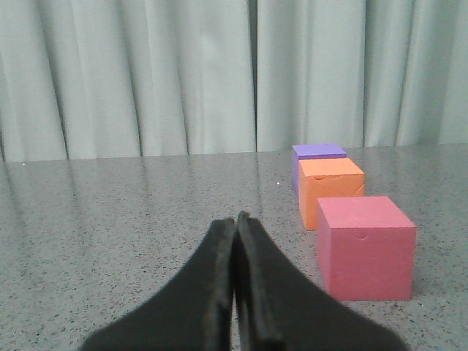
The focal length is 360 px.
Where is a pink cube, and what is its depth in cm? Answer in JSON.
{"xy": [366, 237], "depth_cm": 25.9}
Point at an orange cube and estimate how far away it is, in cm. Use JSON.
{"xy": [327, 177], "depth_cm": 37.3}
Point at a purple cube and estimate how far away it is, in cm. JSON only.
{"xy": [319, 150], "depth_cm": 48.0}
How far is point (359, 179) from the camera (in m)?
0.371
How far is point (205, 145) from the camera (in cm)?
74.3
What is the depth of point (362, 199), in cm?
30.8
